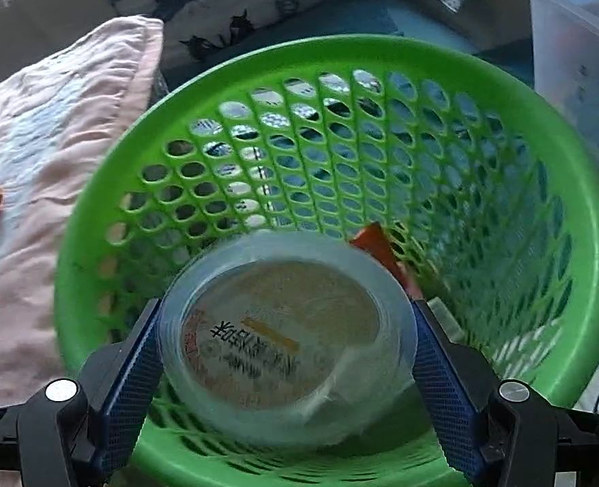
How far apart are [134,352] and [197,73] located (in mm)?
1013

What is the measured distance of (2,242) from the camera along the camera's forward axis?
0.794 feet

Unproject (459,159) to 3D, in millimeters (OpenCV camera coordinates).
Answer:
(107, -54, 262)

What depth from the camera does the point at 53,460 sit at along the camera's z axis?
56 mm

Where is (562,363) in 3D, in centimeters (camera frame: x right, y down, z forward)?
(9.4, 4.5, 12.5)

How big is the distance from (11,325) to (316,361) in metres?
0.183

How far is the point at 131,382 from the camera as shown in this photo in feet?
0.288

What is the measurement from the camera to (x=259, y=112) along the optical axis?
0.911ft

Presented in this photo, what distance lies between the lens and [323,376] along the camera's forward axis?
10.7 centimetres

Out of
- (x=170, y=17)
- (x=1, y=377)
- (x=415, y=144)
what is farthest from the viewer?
(x=170, y=17)

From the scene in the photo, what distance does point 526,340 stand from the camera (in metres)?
0.190

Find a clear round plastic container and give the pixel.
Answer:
(284, 345)

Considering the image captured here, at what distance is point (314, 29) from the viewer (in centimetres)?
93.5

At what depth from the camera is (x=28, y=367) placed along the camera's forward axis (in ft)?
0.557

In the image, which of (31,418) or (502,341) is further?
(502,341)

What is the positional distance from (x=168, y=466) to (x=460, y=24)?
861 mm

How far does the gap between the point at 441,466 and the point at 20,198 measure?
31.5cm

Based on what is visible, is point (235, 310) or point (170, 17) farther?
point (170, 17)
